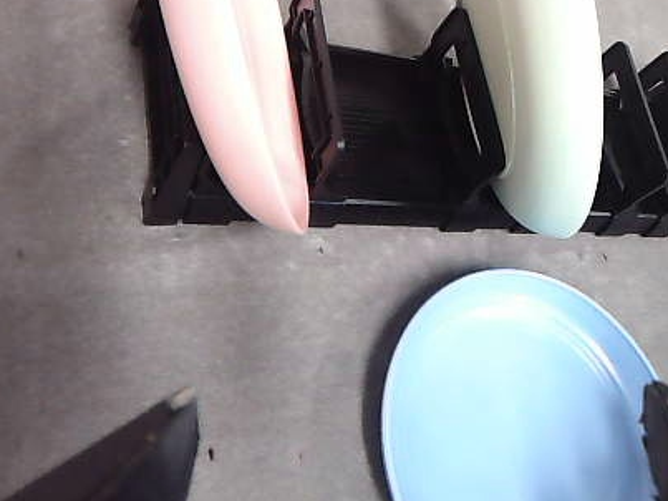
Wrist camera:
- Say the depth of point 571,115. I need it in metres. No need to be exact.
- 0.32 metres
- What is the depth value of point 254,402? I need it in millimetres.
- 372 millimetres
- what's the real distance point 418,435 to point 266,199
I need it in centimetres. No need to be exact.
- 17 centimetres
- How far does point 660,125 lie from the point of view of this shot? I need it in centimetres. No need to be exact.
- 50 centimetres
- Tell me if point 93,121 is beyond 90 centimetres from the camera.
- Nope
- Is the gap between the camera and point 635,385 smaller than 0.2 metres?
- Nope
